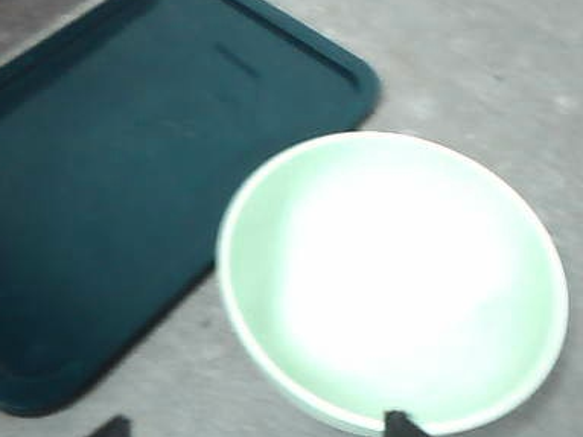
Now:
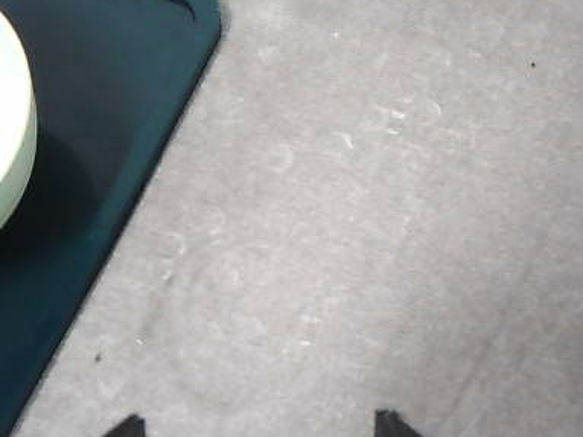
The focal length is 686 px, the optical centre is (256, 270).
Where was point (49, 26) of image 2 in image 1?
[236, 63]
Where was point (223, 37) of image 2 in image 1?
[374, 111]
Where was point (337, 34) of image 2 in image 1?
[470, 136]
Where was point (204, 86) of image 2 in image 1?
hidden
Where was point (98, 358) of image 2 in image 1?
[206, 324]
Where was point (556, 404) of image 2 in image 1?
out of view
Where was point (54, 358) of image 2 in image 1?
[169, 313]
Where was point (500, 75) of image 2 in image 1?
out of view
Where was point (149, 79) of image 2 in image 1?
[308, 124]
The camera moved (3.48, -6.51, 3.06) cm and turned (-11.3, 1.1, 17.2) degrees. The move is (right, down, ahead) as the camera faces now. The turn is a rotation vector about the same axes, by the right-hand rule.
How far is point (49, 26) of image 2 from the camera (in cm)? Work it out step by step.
Same point in image 1: (236, 63)
Lens distortion: small
Corrected for the turn = (236, 63) rotated by (11.3, -1.1, -17.2) degrees = (134, -75)
Disparity in y = -75 - 26 = -101 px
Pixels from centre = -75 - 270 = -345 px
Depth = (focal length * move down - pixels from centre * move ahead) / disparity = (686 * (-6.51) - (-345) * 3.06) / (-101) = (-4465.86 - (-1055.7)) / (-101) = -3410.16 / (-101) = 33.8 cm
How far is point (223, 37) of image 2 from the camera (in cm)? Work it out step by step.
Same point in image 1: (374, 111)
Lens distortion: small
Corrected for the turn = (374, 111) rotated by (11.3, -1.1, -17.2) degrees = (292, -67)
Disparity in y = -67 - 37 = -104 px
Pixels from centre = -67 - 270 = -337 px
Depth = (focal length * move down - pixels from centre * move ahead) / disparity = (686 * (-6.51) - (-337) * 3.06) / (-104) = (-4465.86 - (-1031.22)) / (-104) = -3434.64 / (-104) = 33.0 cm
